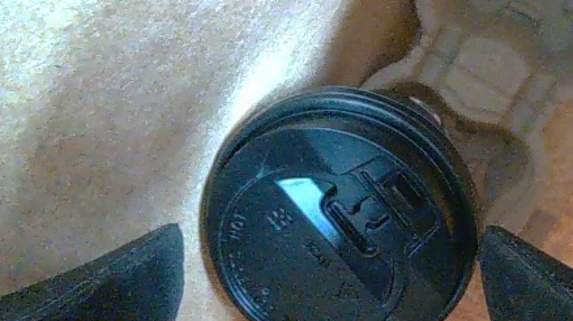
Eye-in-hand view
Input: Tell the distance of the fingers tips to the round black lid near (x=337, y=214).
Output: That's about 0.013 m.
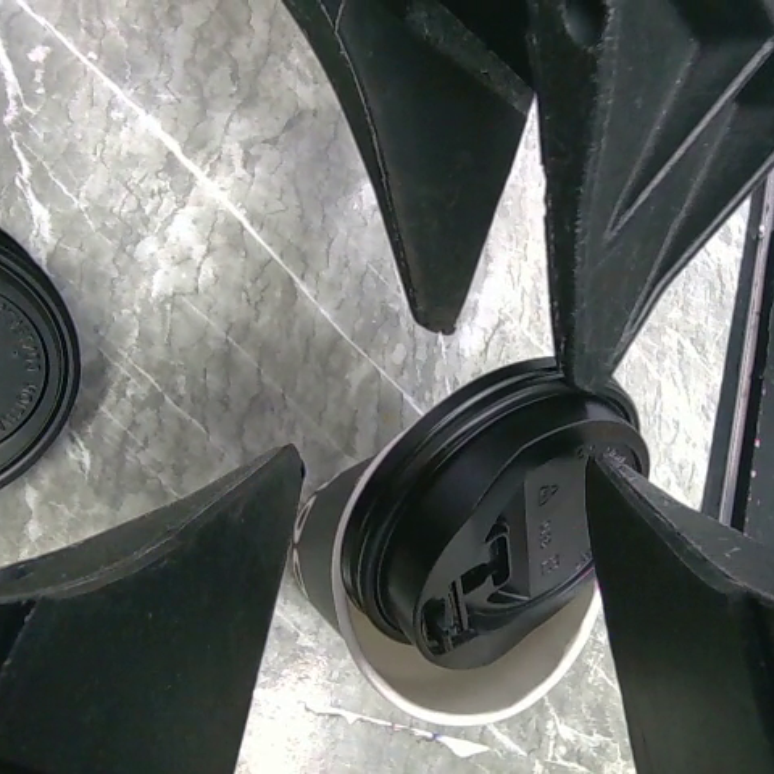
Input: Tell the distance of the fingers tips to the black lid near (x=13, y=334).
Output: That's about 0.155 m.
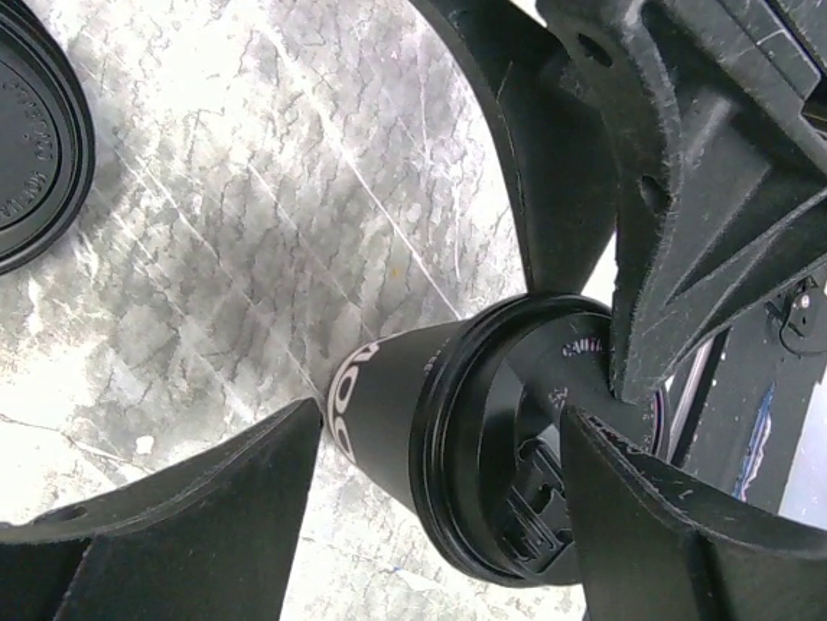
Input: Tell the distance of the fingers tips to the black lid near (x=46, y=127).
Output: That's about 0.153 m.
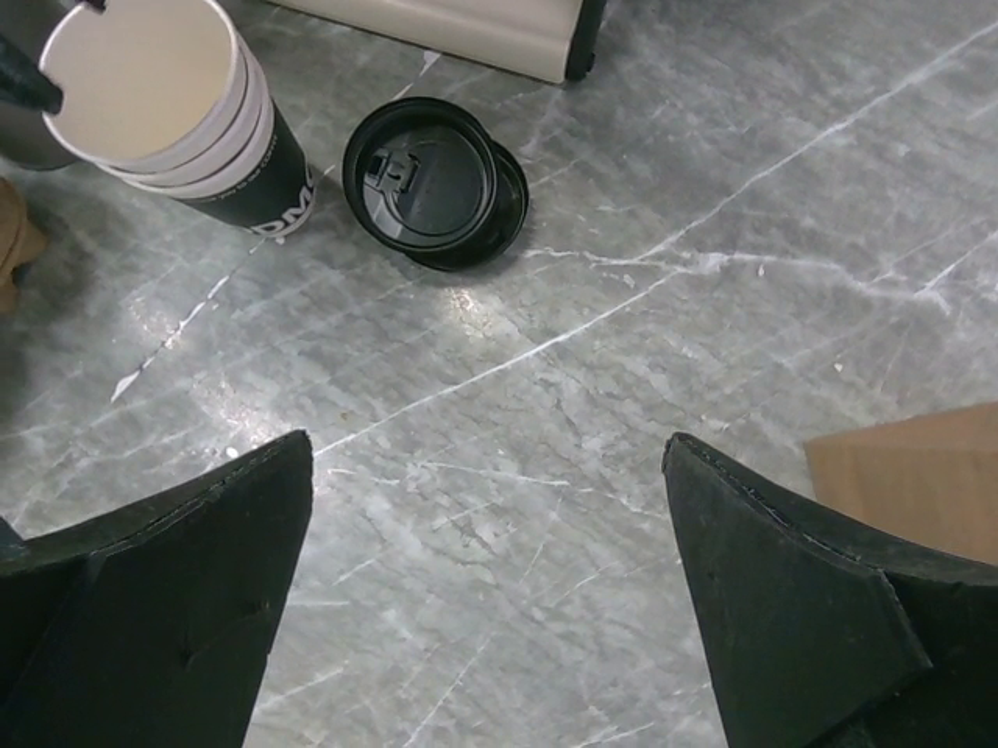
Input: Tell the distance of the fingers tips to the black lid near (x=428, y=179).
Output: That's about 0.263 m.
